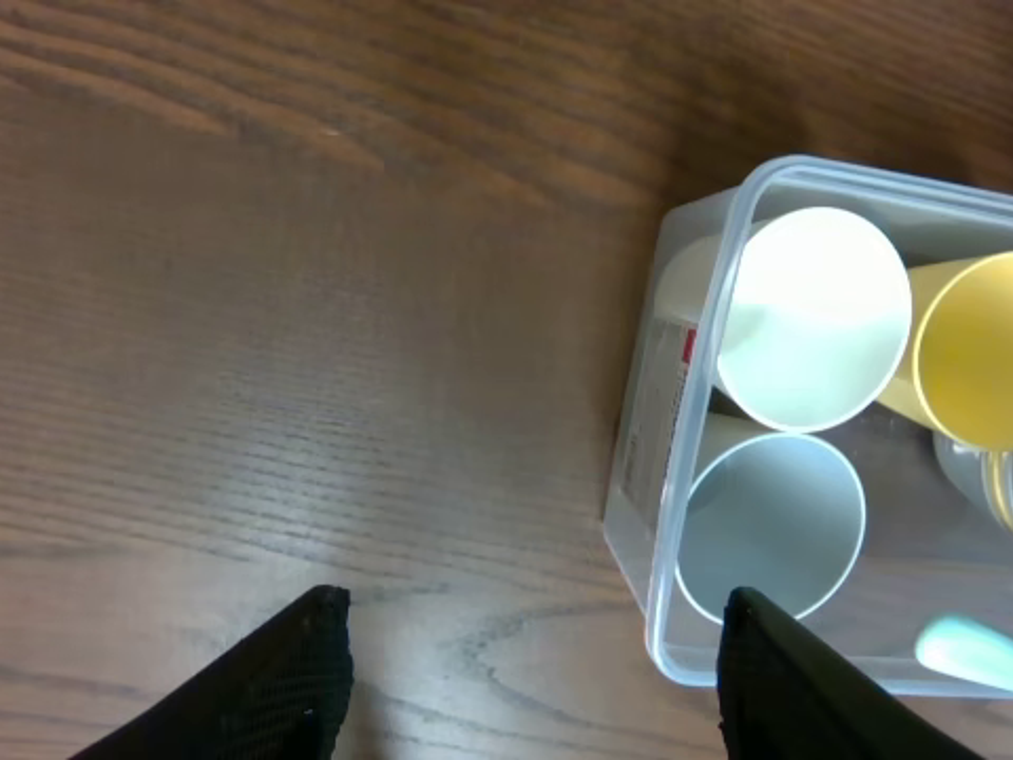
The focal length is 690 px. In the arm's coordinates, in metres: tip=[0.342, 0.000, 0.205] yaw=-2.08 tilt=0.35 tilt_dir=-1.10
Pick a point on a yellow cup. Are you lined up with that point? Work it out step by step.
Yellow cup: at (999, 368)
Where the gripper would land: (425, 376)
Error right in the picture ≈ 0.225 m
Error up in the picture ≈ 0.010 m
Picture right, in the arm's axes = (cos(yaw), sin(yaw)) = (cos(-2.08), sin(-2.08)) = (-0.487, -0.873)
Picture up, in the arm's axes = (-sin(yaw), cos(yaw)) = (0.873, -0.487)
Move = error right × picture right + error up × picture up = 0.225 × (-0.487, -0.873) + 0.010 × (0.873, -0.487) = (-0.101, -0.201) m
Goal = tip + move = (0.342, 0.000) + (-0.101, -0.201) = (0.241, -0.201) m
Length of the move = √((-0.101)² + (-0.201)²) = 0.225 m
Lined up (within 0.02 m)? 0.225 ≥ 0.02, so no
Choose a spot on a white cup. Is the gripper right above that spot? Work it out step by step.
White cup: at (775, 524)
Where the gripper would land: (425, 376)
Error right in the picture ≈ 0.143 m
Error up in the picture ≈ -0.059 m
Picture right, in the arm's axes = (cos(yaw), sin(yaw)) = (cos(-2.08), sin(-2.08)) = (-0.487, -0.873)
Picture up, in the arm's axes = (-sin(yaw), cos(yaw)) = (0.873, -0.487)
Move = error right × picture right + error up × picture up = 0.143 × (-0.487, -0.873) + (-0.059) × (0.873, -0.487) = (-0.121, -0.096) m
Goal = tip + move = (0.342, 0.000) + (-0.121, -0.096) = (0.221, -0.096) m
Length of the move = √((-0.121)² + (-0.096)²) = 0.154 m
Lined up (within 0.02 m)? 0.154 ≥ 0.02, so no
